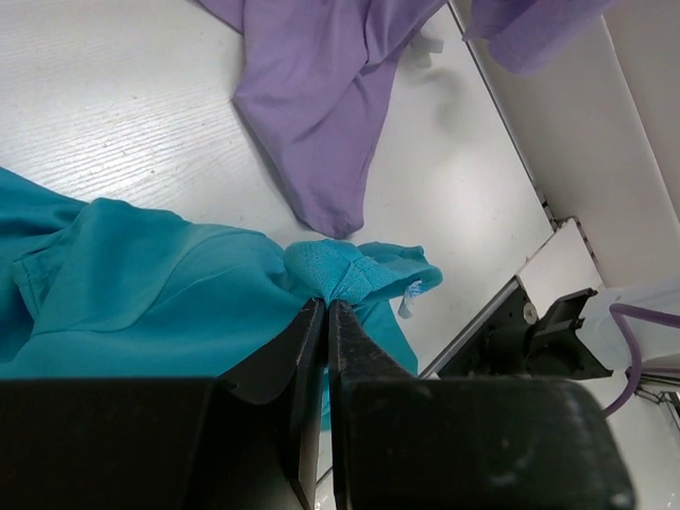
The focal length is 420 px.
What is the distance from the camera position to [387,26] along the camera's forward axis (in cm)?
45.6

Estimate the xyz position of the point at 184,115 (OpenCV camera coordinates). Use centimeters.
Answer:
(-13.9, -12.8, 36.2)

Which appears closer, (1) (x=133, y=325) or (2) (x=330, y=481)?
(1) (x=133, y=325)

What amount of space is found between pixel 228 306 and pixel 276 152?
0.543 ft

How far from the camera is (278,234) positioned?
39.3cm

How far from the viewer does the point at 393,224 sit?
0.471 metres

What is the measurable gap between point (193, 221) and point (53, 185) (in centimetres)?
10.2

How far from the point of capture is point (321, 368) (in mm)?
125

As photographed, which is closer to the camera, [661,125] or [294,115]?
[294,115]

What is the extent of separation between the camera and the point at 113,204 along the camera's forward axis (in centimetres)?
30.0

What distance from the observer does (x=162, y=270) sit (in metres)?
0.303

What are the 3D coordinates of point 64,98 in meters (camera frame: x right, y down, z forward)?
(-0.213, -0.124, 0.314)

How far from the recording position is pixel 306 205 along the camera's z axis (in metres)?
0.403

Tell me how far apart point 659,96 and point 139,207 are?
624 millimetres

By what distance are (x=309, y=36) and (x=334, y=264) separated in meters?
0.350

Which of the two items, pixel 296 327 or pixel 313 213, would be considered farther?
pixel 313 213

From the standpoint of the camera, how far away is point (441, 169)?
0.529 metres

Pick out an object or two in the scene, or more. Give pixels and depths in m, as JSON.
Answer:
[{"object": "t-shirt", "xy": [159, 298], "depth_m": 0.286}]
